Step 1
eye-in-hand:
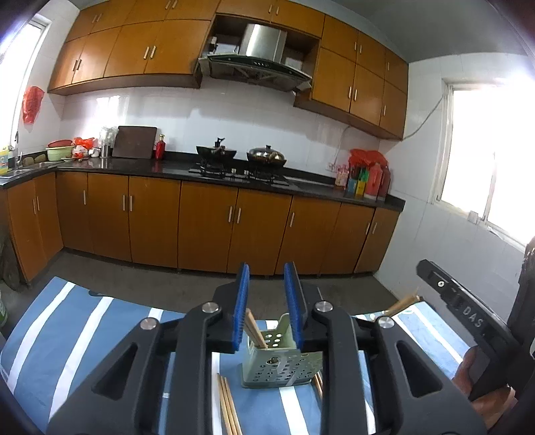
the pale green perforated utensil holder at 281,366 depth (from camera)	0.8 feet
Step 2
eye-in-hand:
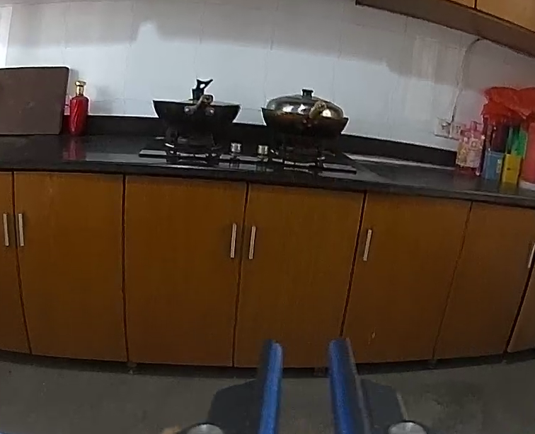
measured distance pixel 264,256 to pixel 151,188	1.4 feet
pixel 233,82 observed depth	5.8 feet
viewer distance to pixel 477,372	5.3 feet
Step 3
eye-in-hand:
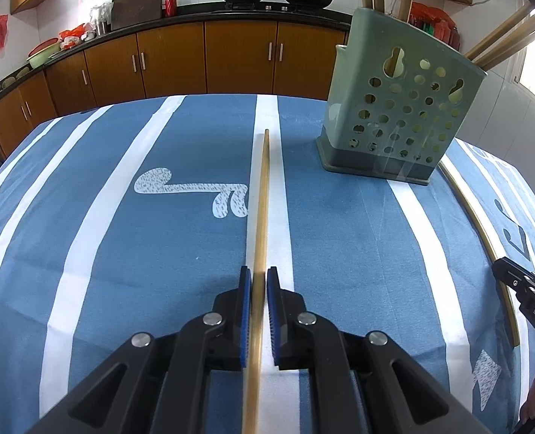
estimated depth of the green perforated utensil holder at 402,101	0.5 feet
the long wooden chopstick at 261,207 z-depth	0.5 feet
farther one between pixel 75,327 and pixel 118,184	Pixel 118,184
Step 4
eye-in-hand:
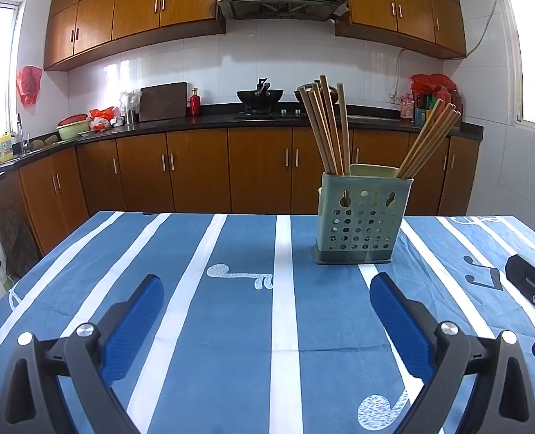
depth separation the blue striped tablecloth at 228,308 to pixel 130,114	4.7 feet
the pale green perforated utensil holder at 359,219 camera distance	1.1 feet
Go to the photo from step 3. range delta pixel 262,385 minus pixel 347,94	-0.2 feet
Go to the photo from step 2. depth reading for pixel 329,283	4.7 feet
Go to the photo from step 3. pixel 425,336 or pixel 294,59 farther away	Pixel 294,59
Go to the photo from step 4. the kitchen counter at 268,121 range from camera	4.5 feet
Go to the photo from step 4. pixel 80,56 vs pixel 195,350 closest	Pixel 195,350
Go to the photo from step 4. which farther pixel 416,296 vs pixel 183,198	Pixel 183,198
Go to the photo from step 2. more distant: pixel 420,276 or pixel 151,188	Pixel 420,276
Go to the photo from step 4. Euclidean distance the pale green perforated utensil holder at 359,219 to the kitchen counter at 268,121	3.8 feet
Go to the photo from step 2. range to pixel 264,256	4.5 feet
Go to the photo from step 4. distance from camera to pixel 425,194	5.2 feet
